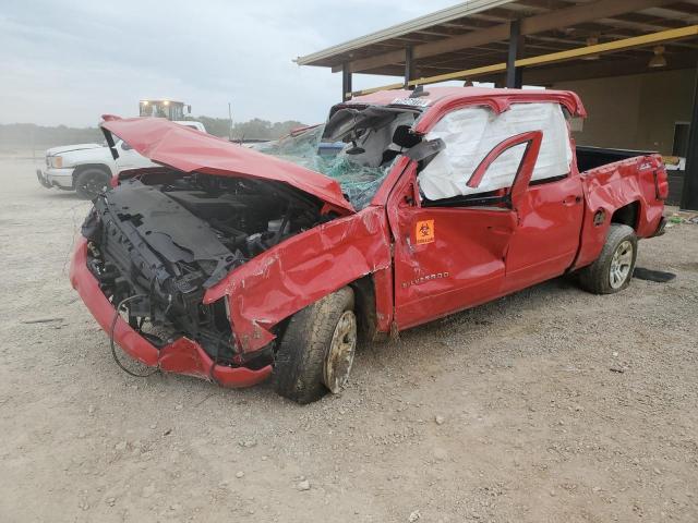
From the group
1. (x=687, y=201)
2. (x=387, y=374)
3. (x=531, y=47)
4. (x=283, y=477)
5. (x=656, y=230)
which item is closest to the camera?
(x=283, y=477)

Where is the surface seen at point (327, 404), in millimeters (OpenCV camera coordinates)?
(-124, 833, 3217)

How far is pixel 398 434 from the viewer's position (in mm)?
2959

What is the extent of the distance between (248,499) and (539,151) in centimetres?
315

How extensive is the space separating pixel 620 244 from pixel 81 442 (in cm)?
470

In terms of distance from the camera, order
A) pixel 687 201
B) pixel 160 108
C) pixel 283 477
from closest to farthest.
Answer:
pixel 283 477
pixel 687 201
pixel 160 108

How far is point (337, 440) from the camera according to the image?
2.89m

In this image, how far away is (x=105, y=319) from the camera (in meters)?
3.30

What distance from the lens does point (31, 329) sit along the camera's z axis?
4293 mm

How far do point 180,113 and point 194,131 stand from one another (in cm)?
1525

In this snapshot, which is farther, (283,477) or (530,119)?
(530,119)

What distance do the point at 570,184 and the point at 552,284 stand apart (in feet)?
4.63

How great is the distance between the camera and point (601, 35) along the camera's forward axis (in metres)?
11.4

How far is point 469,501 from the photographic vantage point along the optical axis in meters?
2.45

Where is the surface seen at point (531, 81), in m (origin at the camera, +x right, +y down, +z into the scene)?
(5.89, -5.82, 17.86)

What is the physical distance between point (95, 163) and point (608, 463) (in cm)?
1179

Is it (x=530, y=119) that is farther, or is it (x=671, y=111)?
(x=671, y=111)

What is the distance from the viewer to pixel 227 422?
3041 mm

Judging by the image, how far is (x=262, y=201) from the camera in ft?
12.9

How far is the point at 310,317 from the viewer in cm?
299

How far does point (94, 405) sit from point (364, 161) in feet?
7.84

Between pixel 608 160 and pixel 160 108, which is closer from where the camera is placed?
pixel 608 160

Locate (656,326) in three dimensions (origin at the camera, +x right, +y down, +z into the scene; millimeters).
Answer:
(2471, 522, 4457)
